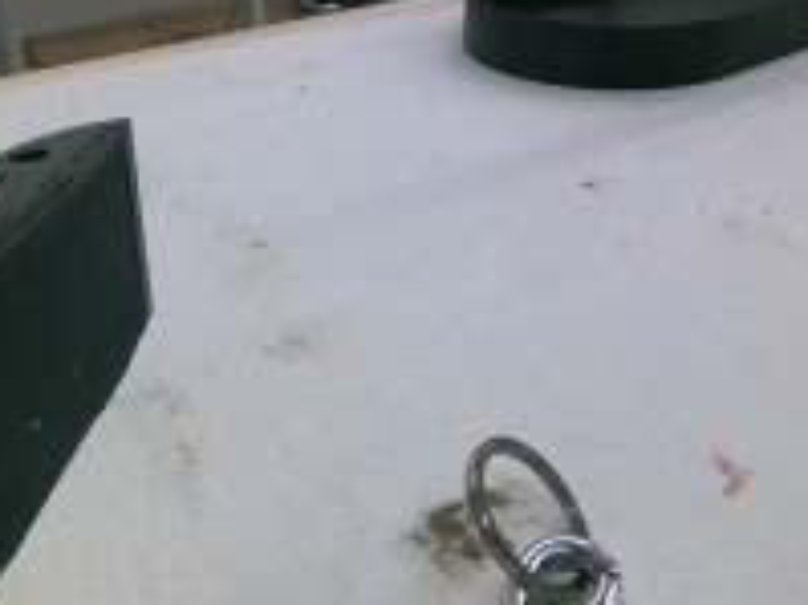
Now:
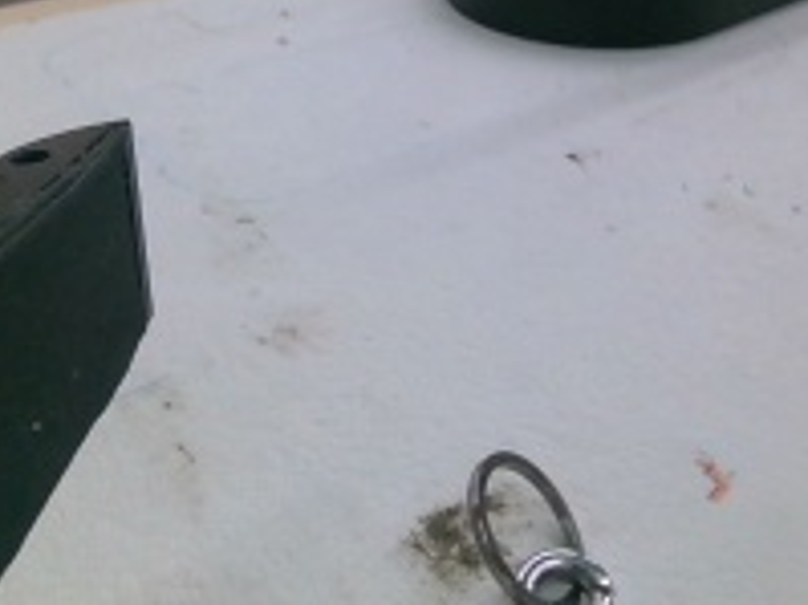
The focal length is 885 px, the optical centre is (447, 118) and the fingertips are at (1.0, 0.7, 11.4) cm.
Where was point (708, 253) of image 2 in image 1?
[725, 267]
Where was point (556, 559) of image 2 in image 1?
[561, 546]
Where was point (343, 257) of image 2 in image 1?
[353, 275]
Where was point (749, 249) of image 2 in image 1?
[767, 264]
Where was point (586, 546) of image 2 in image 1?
[594, 536]
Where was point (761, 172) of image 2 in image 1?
[780, 195]
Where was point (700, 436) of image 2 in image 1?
[715, 435]
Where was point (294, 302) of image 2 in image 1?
[303, 316]
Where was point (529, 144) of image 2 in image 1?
[544, 173]
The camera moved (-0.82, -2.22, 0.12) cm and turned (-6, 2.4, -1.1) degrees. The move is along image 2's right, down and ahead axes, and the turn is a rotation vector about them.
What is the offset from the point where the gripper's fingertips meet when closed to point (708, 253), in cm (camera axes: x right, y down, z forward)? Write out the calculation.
Same point in image 1: (725, 267)
Lens distortion: small
Without the rotation = (725, 267) rotated by (6, -2.4, 1.1) degrees = (680, 177)
Disparity in y = 177 - 253 = -76 px
Pixels from centre = 177 - 118 = 59 px
Depth = (focal length * move down - pixels from centre * move ahead) / disparity = (885 * (-2.22) - 59 * 0.12) / (-76) = (-1964.7 - 7.08) / (-76) = -1971.78 / (-76) = 25.9 cm
Right of the camera = (x - centre x) * depth / focal length = (708 - 447) * 25.9 / 885 = 7.6 cm
Down from the camera = (y - centre y) * depth / focal length = (253 - 118) * 25.9 / 885 = 4.0 cm
From the fingertips = (right, down, depth) - fingertips = (7.6, 4.0, 25.9) - (1.0, 0.7, 11.4) = (6.6, 3.3, 14.5) cm
Between the fingers? no
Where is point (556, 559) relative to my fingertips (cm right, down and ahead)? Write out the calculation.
Same point in image 1: (561, 546)
Lens distortion: small
Without the rotation = (561, 546) rotated by (6, -2.4, 1.1) degrees = (512, 437)
Disparity in y = 437 - 559 = -122 px
Pixels from centre = 437 - 118 = 319 px
Depth = (focal length * move down - pixels from centre * move ahead) / disparity = (885 * (-2.22) - 319 * 0.12) / (-122) = (-1964.7 - 38.28) / (-122) = -2002.98 / (-122) = 16.4 cm
Right of the camera = (x - centre x) * depth / focal length = (556 - 447) * 16.4 / 885 = 2.0 cm
Down from the camera = (y - centre y) * depth / focal length = (559 - 118) * 16.4 / 885 = 8.2 cm
From the fingertips = (right, down, depth) - fingertips = (2.0, 8.2, 16.4) - (1.0, 0.7, 11.4) = (1.0, 7.5, 5.0) cm
Between the fingers? no
